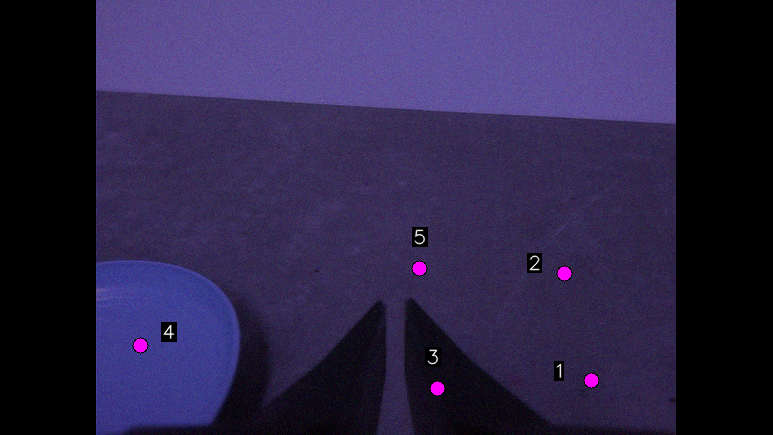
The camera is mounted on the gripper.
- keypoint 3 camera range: 76 mm
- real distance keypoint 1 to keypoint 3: 220 mm
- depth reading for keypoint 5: 339 mm
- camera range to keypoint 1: 252 mm
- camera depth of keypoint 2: 339 mm
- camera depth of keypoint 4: 264 mm
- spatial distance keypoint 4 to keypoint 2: 315 mm
